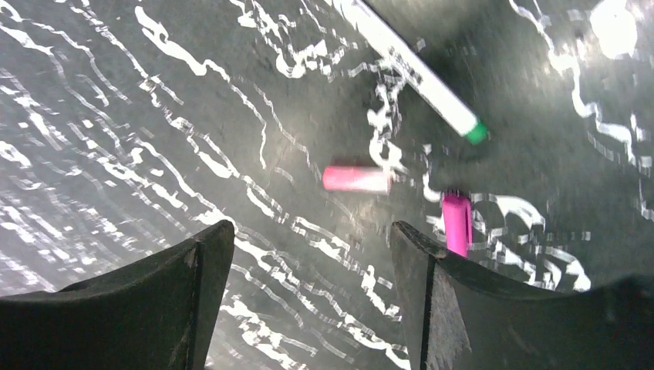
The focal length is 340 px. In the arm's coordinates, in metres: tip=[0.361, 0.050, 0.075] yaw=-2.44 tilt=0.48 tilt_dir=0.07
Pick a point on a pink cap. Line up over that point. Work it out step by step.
Pink cap: pixel (355, 179)
Where the gripper would land: (354, 162)
Gap right in the picture: about 0.003 m
Gap up in the picture: about -0.007 m
Picture right, in the arm's axes = (cos(yaw), sin(yaw)) = (cos(-2.44), sin(-2.44)) = (-0.764, -0.645)
Picture up, in the arm's axes = (-sin(yaw), cos(yaw)) = (0.645, -0.764)
Move = gap right * picture right + gap up * picture up = 0.003 * (-0.764, -0.645) + (-0.007) * (0.645, -0.764) = (-0.007, 0.003) m
Goal = tip + move = (0.361, 0.050) + (-0.007, 0.003) = (0.354, 0.053) m
Distance to move = sqrt((-0.007)^2 + 0.003^2) = 0.008 m
Lined up before the move (within 0.02 m)? 0.008 < 0.02, so yes
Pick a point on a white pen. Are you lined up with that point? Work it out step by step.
White pen: pixel (419, 73)
Where the gripper would land: (354, 162)
Gap right in the picture: about 0.031 m
Gap up in the picture: about 0.057 m
Picture right, in the arm's axes = (cos(yaw), sin(yaw)) = (cos(-2.44), sin(-2.44)) = (-0.764, -0.645)
Picture up, in the arm's axes = (-sin(yaw), cos(yaw)) = (0.645, -0.764)
Move = gap right * picture right + gap up * picture up = 0.031 * (-0.764, -0.645) + 0.057 * (0.645, -0.764) = (0.013, -0.064) m
Goal = tip + move = (0.361, 0.050) + (0.013, -0.064) = (0.374, -0.014) m
Distance to move = sqrt(0.013^2 + (-0.064)^2) = 0.065 m
Lined up (within 0.02 m)? 0.065 >= 0.02, so no
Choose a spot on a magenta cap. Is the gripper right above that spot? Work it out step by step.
Magenta cap: pixel (456, 223)
Where the gripper would land: (354, 162)
Gap right in the picture: about 0.063 m
Gap up in the picture: about -0.021 m
Picture right, in the arm's axes = (cos(yaw), sin(yaw)) = (cos(-2.44), sin(-2.44)) = (-0.764, -0.645)
Picture up, in the arm's axes = (-sin(yaw), cos(yaw)) = (0.645, -0.764)
Move = gap right * picture right + gap up * picture up = 0.063 * (-0.764, -0.645) + (-0.021) * (0.645, -0.764) = (-0.062, -0.025) m
Goal = tip + move = (0.361, 0.050) + (-0.062, -0.025) = (0.299, 0.025) m
Distance to move = sqrt((-0.062)^2 + (-0.025)^2) = 0.067 m
Lined up (within 0.02 m)? 0.067 >= 0.02, so no
